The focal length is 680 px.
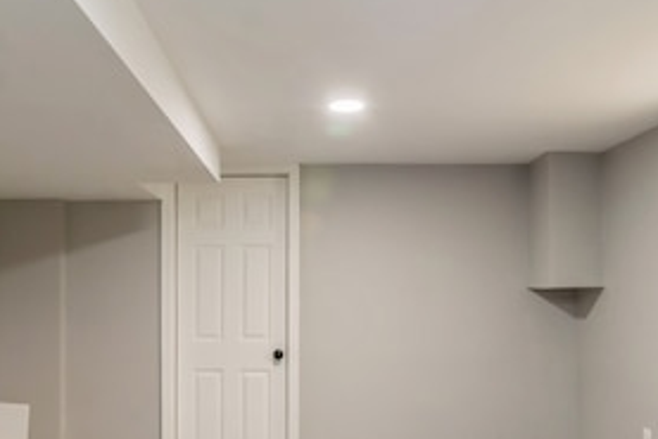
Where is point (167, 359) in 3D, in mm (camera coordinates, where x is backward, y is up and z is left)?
(-4516, -963, 1108)

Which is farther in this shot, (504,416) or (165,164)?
(504,416)

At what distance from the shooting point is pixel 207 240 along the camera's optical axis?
4747 mm

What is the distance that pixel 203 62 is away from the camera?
2644 millimetres

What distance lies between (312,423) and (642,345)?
2131 millimetres

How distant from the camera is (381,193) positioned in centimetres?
473

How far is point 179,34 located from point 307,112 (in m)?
1.09

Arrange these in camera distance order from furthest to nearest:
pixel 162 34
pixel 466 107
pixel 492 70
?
pixel 466 107, pixel 492 70, pixel 162 34

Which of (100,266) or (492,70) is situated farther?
(100,266)

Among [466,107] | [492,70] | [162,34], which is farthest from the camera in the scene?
[466,107]

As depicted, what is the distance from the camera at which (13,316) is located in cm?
443

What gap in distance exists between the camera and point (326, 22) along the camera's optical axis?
7.51 ft

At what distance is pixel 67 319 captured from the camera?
451cm

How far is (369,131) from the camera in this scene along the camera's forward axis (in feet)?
12.4

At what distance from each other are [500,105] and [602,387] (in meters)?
2.05

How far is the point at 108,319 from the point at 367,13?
3136 millimetres

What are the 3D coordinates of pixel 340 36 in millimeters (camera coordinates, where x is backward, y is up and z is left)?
(-2410, 620, -35)

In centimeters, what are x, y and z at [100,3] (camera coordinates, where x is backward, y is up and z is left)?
(-178, 55, 59)

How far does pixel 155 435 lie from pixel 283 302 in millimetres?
1266

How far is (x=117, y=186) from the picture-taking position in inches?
159

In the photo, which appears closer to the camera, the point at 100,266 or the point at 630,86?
the point at 630,86

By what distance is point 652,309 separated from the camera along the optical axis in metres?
3.71

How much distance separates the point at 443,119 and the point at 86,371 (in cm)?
288
